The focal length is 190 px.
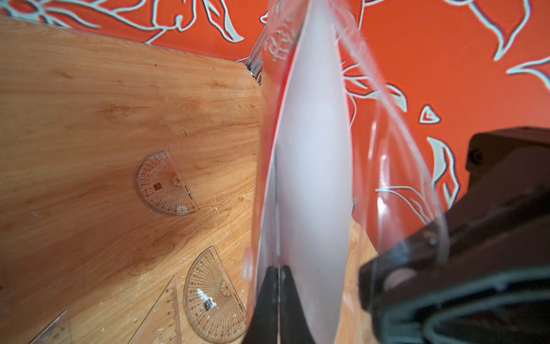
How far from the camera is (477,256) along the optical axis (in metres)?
0.06

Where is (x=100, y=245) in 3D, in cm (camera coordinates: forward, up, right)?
(18.9, -7.2, -17.4)

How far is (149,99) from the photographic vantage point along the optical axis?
0.31 m

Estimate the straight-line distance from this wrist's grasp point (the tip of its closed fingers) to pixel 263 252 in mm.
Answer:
13

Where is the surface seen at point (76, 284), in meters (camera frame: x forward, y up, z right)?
(0.167, -0.096, -0.175)

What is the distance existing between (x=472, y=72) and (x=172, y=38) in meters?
0.61

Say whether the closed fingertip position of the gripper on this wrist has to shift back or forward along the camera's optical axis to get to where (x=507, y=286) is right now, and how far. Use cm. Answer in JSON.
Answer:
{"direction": "back", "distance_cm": 4.4}

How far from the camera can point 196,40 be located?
457 millimetres

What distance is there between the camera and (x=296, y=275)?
0.09 meters

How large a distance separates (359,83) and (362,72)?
0.02m

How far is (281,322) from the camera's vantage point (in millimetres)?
67

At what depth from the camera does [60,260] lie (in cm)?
16.9

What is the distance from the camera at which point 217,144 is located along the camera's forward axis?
35.1 centimetres

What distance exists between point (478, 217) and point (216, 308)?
248mm

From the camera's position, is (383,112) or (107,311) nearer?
(107,311)

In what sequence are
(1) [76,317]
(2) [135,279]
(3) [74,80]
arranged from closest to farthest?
(1) [76,317], (2) [135,279], (3) [74,80]

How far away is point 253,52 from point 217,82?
226 millimetres

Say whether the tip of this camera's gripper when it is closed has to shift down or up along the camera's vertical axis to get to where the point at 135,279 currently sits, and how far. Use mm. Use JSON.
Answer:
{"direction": "down", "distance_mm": 55}

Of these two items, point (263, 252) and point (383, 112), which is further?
point (383, 112)

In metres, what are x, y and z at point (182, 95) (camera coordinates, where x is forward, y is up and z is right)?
(0.360, 0.125, -0.180)

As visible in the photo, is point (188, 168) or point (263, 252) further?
point (188, 168)

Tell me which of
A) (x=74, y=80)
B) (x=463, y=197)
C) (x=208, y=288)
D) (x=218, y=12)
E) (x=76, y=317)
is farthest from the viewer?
(x=218, y=12)

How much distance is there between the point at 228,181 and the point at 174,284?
0.15 metres

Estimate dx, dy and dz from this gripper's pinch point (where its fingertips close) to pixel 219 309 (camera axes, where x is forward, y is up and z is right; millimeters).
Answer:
(125, -102, -67)

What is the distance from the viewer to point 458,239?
0.199ft

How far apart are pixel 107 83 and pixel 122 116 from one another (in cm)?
5.9
